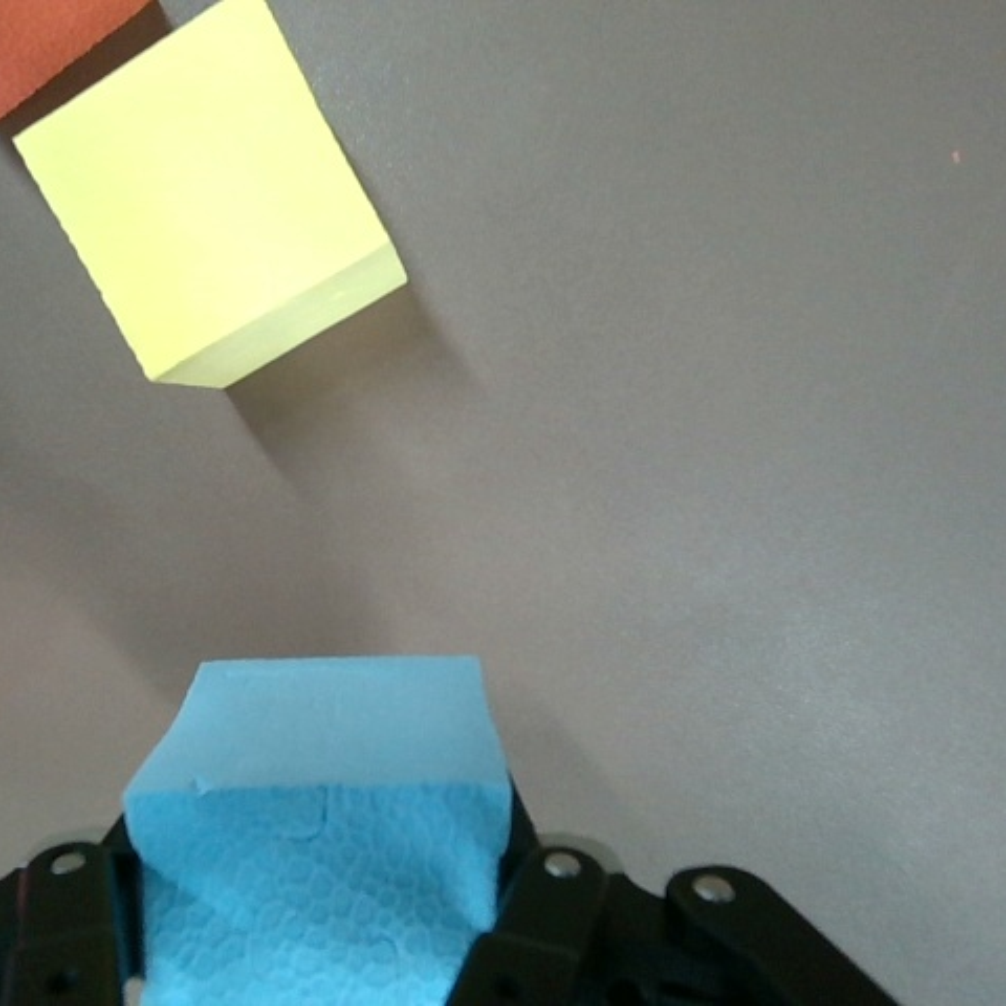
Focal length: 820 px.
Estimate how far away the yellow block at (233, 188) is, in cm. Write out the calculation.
Real span ~ 6.1 cm
Edge pixels: (88, 271), (332, 132)
Span in pixels = sqrt((332 - 88)**2 + (271 - 132)**2) = 281 px
Distance from the camera = focal length * real span / span in pixels = 820 * 6.1 / 281 = 17.8 cm
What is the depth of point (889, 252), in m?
0.216
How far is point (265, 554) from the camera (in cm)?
24.3
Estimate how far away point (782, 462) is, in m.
0.225
